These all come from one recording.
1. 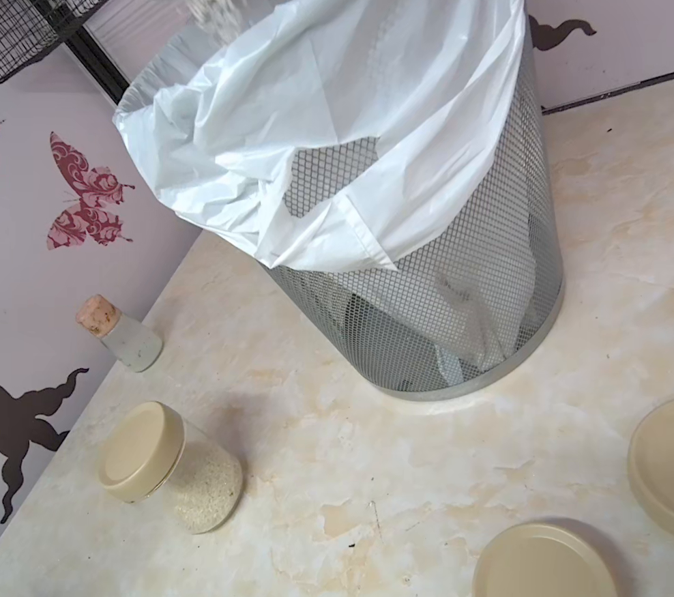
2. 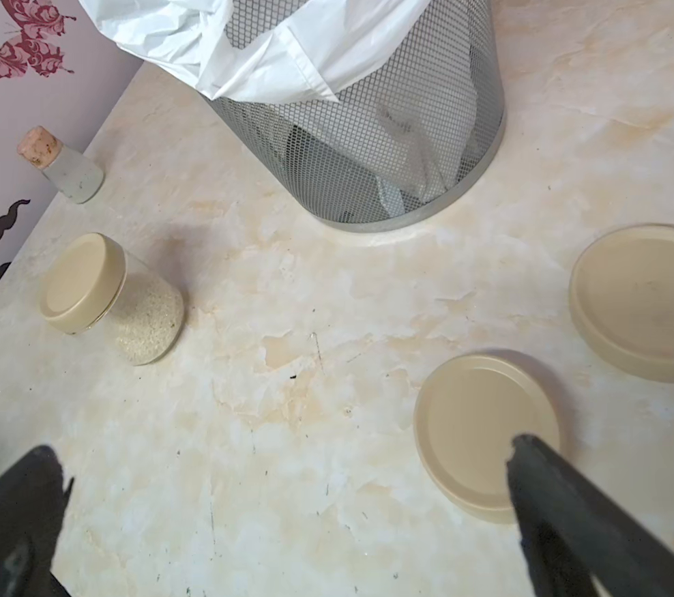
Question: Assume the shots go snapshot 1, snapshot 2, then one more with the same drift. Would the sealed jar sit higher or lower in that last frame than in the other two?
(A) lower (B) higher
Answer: B

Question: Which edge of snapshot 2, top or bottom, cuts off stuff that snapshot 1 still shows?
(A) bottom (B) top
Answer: B

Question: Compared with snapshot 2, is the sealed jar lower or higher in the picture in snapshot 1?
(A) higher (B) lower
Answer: B

